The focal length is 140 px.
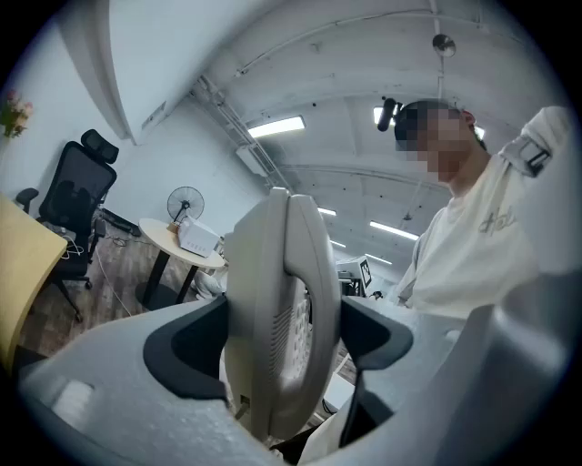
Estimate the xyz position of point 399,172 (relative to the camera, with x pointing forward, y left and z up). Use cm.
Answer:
(207.0, -207.5, 112.5)

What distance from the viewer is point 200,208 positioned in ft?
8.936

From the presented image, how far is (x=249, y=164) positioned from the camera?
10.903 feet

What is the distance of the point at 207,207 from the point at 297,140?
8.671ft

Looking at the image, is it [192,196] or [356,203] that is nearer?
[192,196]

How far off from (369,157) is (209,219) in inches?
153.37

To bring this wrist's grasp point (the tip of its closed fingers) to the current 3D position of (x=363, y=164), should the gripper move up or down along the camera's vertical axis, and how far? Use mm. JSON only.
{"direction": "up", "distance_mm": 1402}

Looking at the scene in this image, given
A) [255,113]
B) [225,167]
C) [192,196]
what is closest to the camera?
[255,113]

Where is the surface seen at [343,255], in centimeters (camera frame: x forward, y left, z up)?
(600.6, -245.1, -107.1)

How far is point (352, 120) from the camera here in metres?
1.717

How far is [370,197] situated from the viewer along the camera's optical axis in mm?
3131

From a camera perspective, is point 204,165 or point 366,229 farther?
point 366,229

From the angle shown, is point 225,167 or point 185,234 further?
point 225,167

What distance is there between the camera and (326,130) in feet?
6.906

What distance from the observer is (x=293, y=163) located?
10.895 ft

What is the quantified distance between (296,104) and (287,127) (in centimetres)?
49.3

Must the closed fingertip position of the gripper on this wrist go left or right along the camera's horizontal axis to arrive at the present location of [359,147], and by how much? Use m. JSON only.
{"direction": "right", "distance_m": 1.257}

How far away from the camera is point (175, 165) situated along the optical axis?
220.1 cm

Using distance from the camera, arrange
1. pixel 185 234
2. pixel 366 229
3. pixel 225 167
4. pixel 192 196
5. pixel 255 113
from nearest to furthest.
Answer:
pixel 185 234 < pixel 255 113 < pixel 192 196 < pixel 225 167 < pixel 366 229

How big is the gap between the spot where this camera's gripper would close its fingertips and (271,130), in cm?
254.7

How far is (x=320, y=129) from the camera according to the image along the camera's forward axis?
213.5 centimetres

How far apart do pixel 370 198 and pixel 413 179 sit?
1.215m

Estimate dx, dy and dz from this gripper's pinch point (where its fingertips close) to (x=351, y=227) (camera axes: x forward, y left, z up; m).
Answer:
(4.867, -2.346, 0.205)

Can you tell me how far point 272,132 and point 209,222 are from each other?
2641 mm

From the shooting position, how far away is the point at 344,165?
8.697 feet

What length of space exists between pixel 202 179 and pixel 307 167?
2542 mm

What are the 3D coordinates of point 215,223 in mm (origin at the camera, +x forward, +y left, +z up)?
(3436, 2012, 230)
